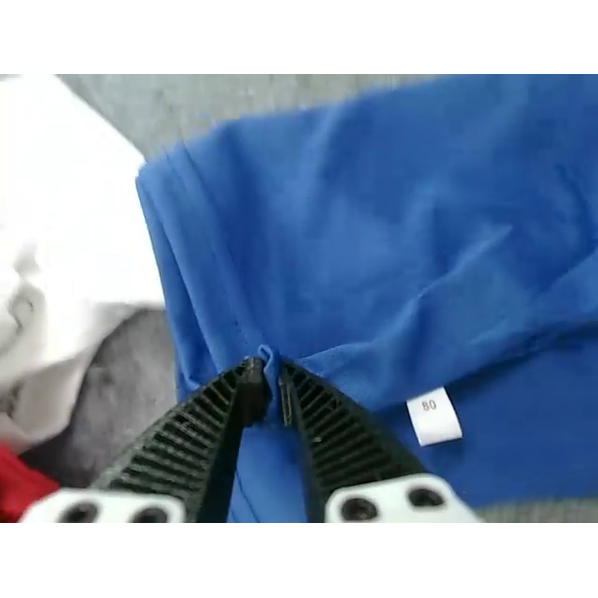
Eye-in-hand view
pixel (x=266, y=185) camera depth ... 15.8cm.
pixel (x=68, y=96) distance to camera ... 19.0cm.
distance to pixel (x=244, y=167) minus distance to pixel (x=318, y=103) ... -2.4cm.
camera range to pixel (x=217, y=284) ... 14.7cm.
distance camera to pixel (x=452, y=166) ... 15.8cm.
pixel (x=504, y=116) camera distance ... 15.7cm.
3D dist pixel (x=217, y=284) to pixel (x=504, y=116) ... 12.2cm.
